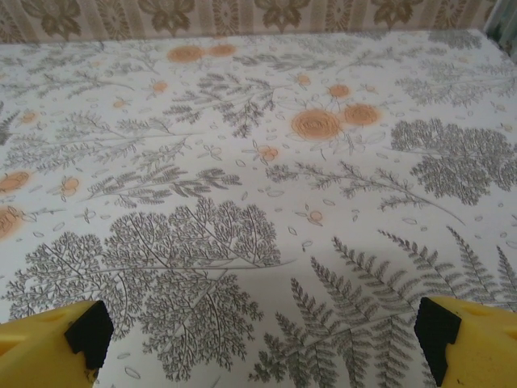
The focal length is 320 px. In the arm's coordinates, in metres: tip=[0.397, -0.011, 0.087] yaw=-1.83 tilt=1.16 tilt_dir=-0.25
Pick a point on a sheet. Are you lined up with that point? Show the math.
Sheet: at (261, 198)
Spot straight below the gripper: (268, 370)
Error right in the image ≈ -0.002 m
Error up in the image ≈ 0.104 m
Image right, in the arm's axes = (cos(yaw), sin(yaw)) = (cos(-1.83), sin(-1.83)) = (-0.256, -0.967)
Image up, in the arm's axes = (-sin(yaw), cos(yaw)) = (0.967, -0.256)
Move = error right · image right + error up · image up = -0.002 · (-0.256, -0.967) + 0.104 · (0.967, -0.256) = (0.101, -0.025) m
Target = tip + move = (0.397, -0.011) + (0.101, -0.025) = (0.498, -0.036) m
Distance to move = √(0.101² + (-0.025)²) = 0.104 m
Lined up (within 0.02 m)? 0.104 ≥ 0.02, so no
